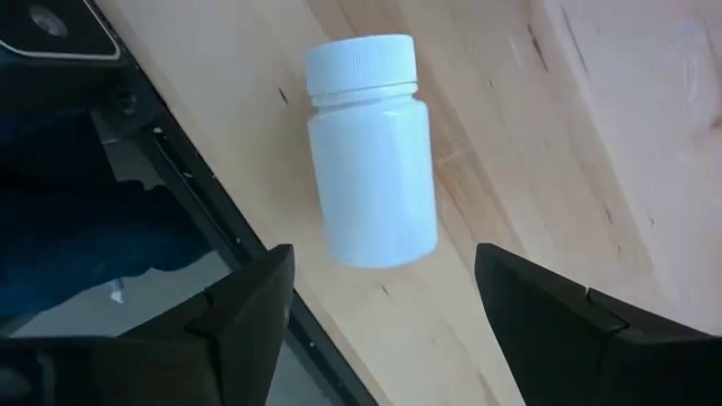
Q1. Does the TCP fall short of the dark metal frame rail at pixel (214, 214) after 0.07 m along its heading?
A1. Nope.

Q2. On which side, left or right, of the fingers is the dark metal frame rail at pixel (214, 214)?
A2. left

